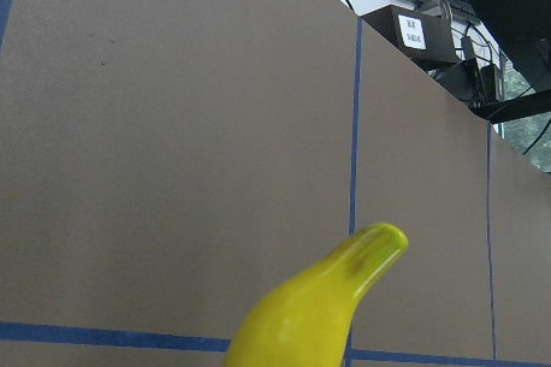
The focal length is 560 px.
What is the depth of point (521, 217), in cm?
104.7
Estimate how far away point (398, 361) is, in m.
0.644
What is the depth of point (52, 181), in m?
0.358
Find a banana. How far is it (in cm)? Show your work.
Location: (288, 345)
Endpoints: (244, 320), (342, 357)
Size in the image = √((342 − 244)² + (357 − 320)²) = 105 px
True size ≈ 3.6 cm
Depth = focal length × true size / size in the image = 560 × 3.6 / 105 = 19.2 cm
